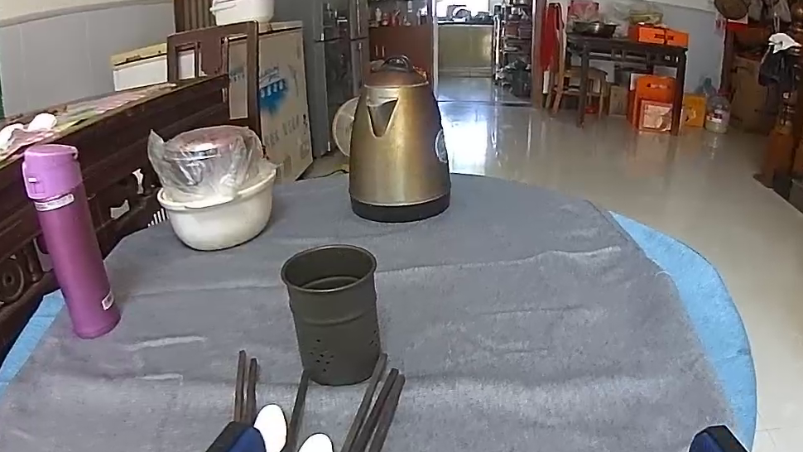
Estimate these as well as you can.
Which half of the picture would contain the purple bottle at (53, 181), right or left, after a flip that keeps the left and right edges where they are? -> left
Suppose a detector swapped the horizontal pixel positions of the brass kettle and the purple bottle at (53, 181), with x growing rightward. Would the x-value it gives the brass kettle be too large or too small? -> too small
